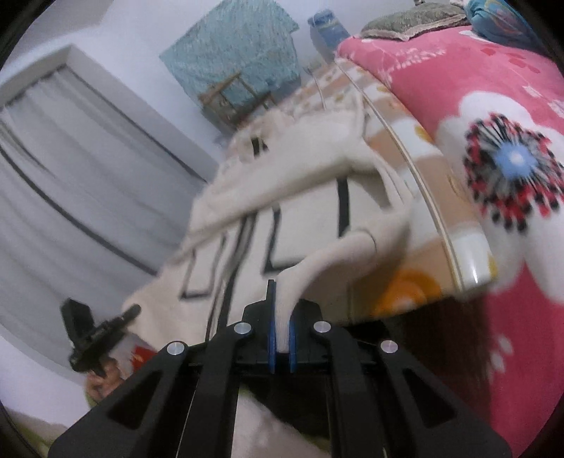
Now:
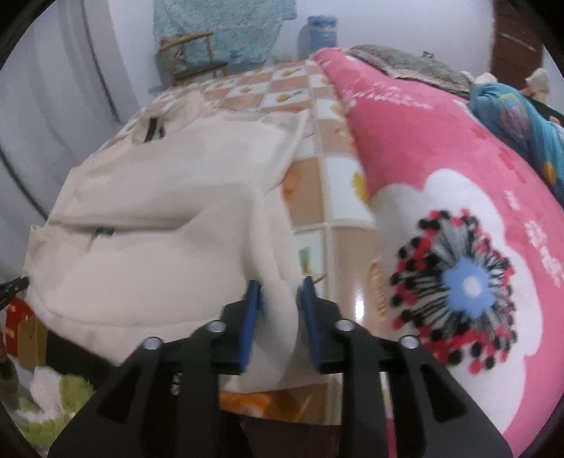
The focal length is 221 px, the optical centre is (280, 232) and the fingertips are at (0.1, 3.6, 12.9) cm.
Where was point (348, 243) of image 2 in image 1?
[428, 170]
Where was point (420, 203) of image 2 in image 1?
[462, 124]
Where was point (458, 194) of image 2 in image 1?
[485, 106]
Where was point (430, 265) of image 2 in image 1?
[483, 157]
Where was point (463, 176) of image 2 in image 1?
[485, 91]
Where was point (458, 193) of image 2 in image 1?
[485, 105]
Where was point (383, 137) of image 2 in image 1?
[421, 93]
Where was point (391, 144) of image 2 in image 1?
[429, 95]
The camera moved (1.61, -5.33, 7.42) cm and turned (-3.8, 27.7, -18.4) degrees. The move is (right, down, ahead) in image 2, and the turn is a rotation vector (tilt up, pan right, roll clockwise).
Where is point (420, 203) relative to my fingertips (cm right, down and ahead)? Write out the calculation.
Same point in image 1: (462, 124)
Lens distortion: too large to triangulate
Depth by eye ≈ 16.4 cm
Right of the camera ≈ 12.2 cm
Down from the camera ≈ -2.6 cm
Offset = (right, down, depth) - fingertips = (12.2, -2.6, 16.4) - (0.1, 3.6, 12.9) = (12.1, -6.2, 3.5) cm
Between the fingers? no
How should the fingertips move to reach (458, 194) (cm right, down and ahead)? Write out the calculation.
Same point in image 1: (485, 106)
Lens distortion: too large to triangulate
Depth by eye ≈ 15.3 cm
Right of the camera ≈ 16.5 cm
Down from the camera ≈ -3.6 cm
Offset = (right, down, depth) - fingertips = (16.5, -3.6, 15.3) - (0.1, 3.6, 12.9) = (16.4, -7.2, 2.4) cm
Between the fingers? no
